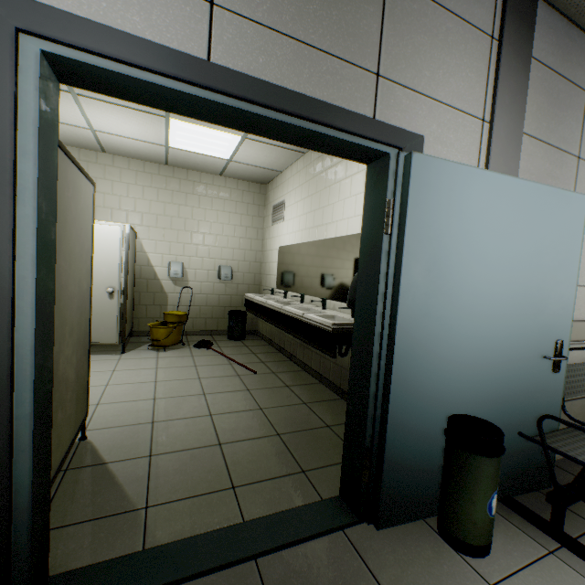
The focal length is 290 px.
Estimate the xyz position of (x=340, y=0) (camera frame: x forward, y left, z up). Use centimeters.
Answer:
(136, -22, 136)

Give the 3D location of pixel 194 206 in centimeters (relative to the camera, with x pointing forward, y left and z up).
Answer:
(585, 196, 173)

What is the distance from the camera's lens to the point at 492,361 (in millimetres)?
1776

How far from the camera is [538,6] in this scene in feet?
6.30

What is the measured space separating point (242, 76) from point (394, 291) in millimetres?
1205

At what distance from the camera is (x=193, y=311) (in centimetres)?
601

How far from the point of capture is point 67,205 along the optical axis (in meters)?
1.61

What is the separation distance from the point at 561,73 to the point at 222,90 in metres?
2.49

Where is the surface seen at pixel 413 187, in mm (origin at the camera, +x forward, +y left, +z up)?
(1497, -620, 536)

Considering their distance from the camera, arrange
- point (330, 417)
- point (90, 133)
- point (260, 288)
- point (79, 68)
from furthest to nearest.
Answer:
1. point (260, 288)
2. point (90, 133)
3. point (330, 417)
4. point (79, 68)

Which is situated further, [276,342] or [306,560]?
[276,342]

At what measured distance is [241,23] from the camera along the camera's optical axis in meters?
1.19

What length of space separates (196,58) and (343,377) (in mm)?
3126

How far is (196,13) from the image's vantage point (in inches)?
44.3

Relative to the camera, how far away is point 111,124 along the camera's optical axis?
407cm

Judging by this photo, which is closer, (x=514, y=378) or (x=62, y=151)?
(x=62, y=151)

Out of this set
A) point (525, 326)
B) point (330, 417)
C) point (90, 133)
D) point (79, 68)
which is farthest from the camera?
point (90, 133)

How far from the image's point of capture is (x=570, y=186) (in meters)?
2.24

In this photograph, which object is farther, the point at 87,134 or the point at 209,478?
the point at 87,134

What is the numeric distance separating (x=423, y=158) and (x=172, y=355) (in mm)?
4353

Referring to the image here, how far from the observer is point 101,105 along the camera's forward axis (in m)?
3.59

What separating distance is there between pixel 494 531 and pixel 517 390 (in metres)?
0.82

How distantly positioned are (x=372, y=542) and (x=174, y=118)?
4.64 metres
